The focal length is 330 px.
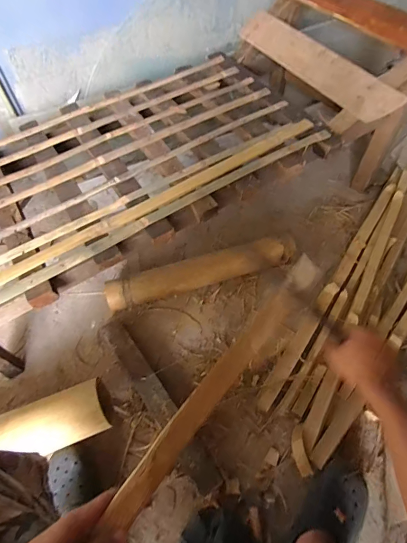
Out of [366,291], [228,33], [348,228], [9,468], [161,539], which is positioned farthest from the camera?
[228,33]

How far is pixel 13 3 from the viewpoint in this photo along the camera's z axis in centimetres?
109.3

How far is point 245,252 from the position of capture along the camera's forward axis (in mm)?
1071

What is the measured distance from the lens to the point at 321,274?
1080mm

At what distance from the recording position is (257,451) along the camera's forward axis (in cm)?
80.6

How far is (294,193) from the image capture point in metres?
1.258

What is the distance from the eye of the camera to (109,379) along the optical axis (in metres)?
0.930

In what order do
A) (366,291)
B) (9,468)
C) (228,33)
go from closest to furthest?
(9,468) → (366,291) → (228,33)

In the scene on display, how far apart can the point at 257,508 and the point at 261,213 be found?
880mm

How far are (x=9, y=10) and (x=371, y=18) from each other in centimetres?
113.2

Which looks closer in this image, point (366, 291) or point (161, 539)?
point (161, 539)

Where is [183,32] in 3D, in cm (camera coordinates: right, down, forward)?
(-7.6, -92.8, 130.1)

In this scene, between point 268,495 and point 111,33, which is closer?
point 268,495

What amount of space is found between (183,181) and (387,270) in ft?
2.246

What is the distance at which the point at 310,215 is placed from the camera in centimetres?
120.3

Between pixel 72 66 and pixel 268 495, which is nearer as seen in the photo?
pixel 268 495

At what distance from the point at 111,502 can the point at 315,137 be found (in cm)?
92.9

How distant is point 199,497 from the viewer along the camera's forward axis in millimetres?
753

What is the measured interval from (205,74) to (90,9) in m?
0.483

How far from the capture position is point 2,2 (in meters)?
1.078

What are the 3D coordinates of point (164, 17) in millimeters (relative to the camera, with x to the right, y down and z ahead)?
(-145, -950, 1252)

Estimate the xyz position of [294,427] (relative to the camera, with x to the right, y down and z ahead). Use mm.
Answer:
(222, 380, 817)

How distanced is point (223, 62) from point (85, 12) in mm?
519
